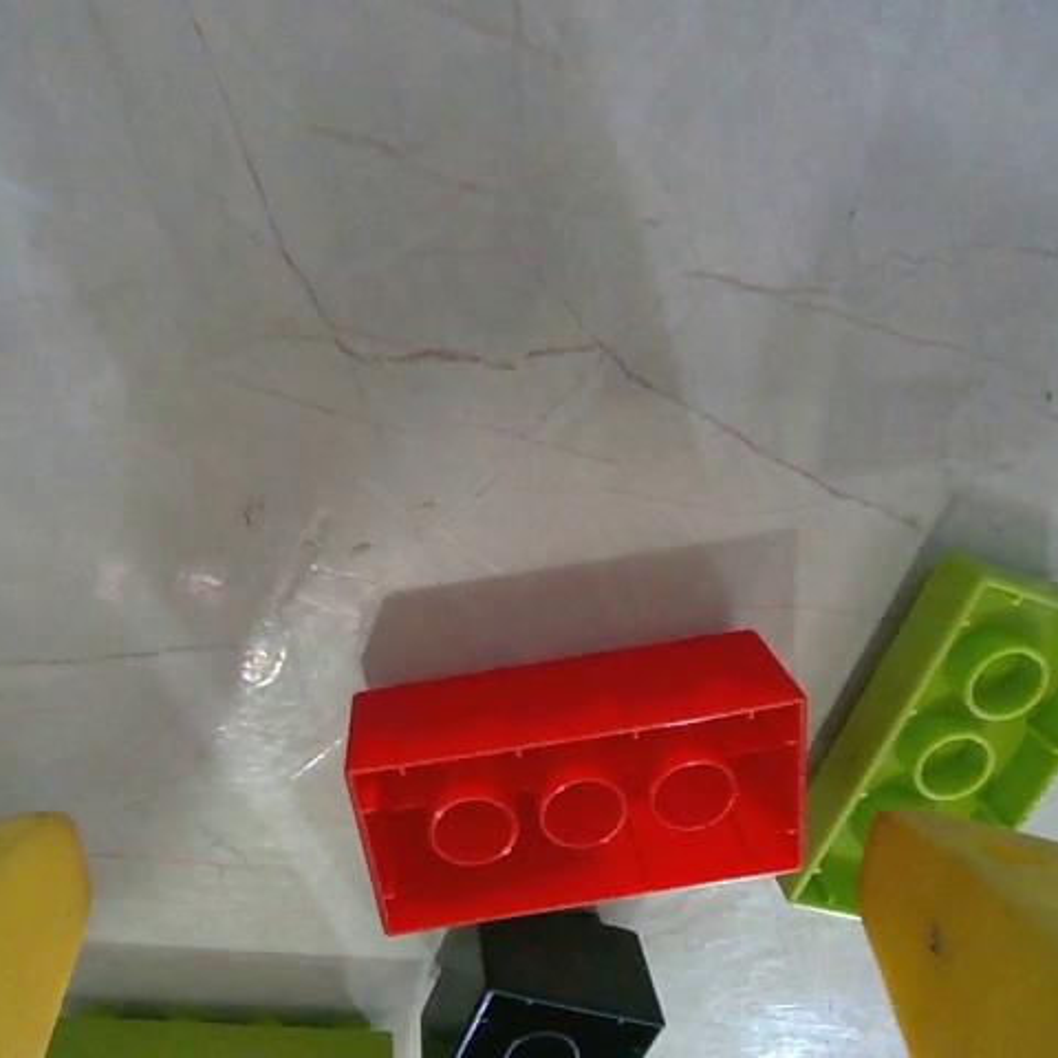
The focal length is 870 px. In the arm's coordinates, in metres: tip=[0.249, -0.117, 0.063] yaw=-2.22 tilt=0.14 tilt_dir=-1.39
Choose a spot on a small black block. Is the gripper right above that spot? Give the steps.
Small black block: pixel (547, 986)
Where the gripper would land: (448, 710)
Error right in the image ≈ 0.015 m
Error up in the image ≈ -0.051 m
Image right, in the arm's axes = (cos(yaw), sin(yaw)) = (cos(-2.22), sin(-2.22)) = (-0.605, -0.797)
Image up, in the arm's axes = (-sin(yaw), cos(yaw)) = (0.797, -0.605)
Move = error right * image right + error up * image up = 0.015 * (-0.605, -0.797) + (-0.051) * (0.797, -0.605) = (-0.050, 0.019) m
Target = tip + move = (0.249, -0.117) + (-0.050, 0.019) = (0.199, -0.098) m
Length of the move = sqrt((-0.050)^2 + 0.019^2) = 0.053 m
Lined up (within 0.02 m)? 0.053 >= 0.02, so no
